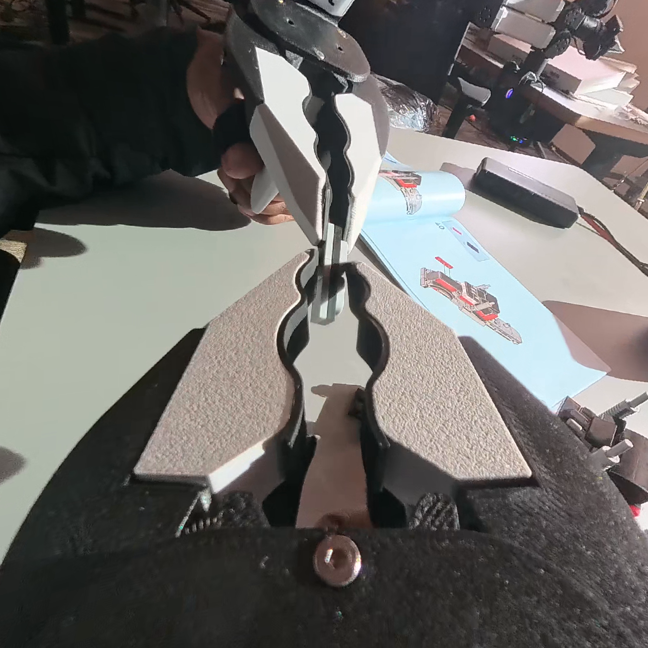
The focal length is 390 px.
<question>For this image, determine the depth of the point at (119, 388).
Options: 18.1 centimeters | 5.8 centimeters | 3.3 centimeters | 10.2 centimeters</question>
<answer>18.1 centimeters</answer>
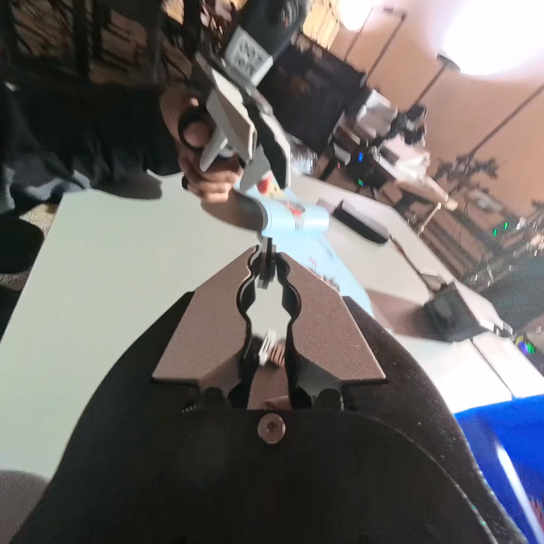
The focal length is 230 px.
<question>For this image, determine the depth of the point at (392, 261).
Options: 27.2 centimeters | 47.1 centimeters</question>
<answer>47.1 centimeters</answer>
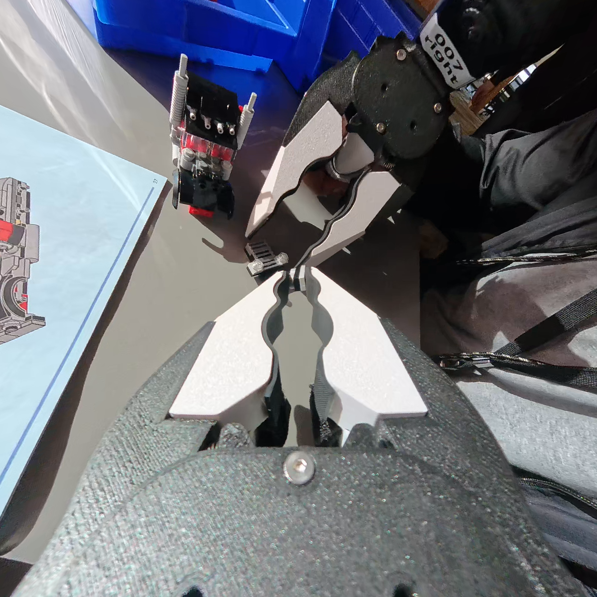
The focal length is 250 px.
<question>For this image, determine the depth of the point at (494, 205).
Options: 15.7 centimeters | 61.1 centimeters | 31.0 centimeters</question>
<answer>31.0 centimeters</answer>
